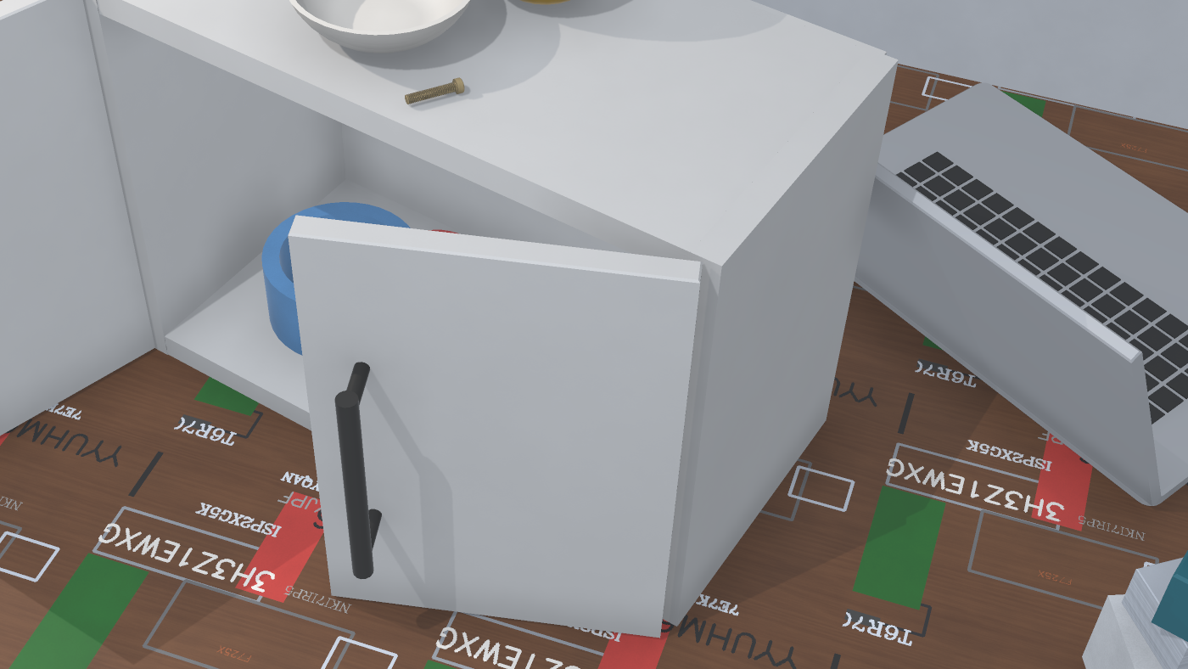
Query: Is it the spot at pixel (319, 194) or the spot at pixel (886, 182) that's farther from the camera?
A) the spot at pixel (319, 194)
B) the spot at pixel (886, 182)
Result: A
Query: Is it the spot at pixel (521, 236) or the bolt at (436, 91) that's farther from the camera?
A) the spot at pixel (521, 236)
B) the bolt at (436, 91)
Result: A
Query: How far is the laptop at (1015, 312) from me, looking through this camera?
A) 936mm
B) 1344mm
C) 1931mm
Result: A
Query: What's the distance between the bolt at (436, 91) and the laptop at (1015, 312)?
A) 207mm
B) 77mm
C) 126mm
D) 339mm
Result: D
Query: How far from the camera would you say the spot at pixel (984, 521) is?
A) 497mm
B) 1023mm
Result: B
Query: depth of the spot at pixel (92, 230)
A) 1702mm
B) 1000mm
Result: B
Query: From where this photo was taken, how far away is the spot at pixel (381, 542)?
A) 924mm
B) 515mm
Result: A
Query: For this image, determine the depth of the spot at pixel (294, 332).
A) 2103mm
B) 538mm
C) 1063mm
Result: C
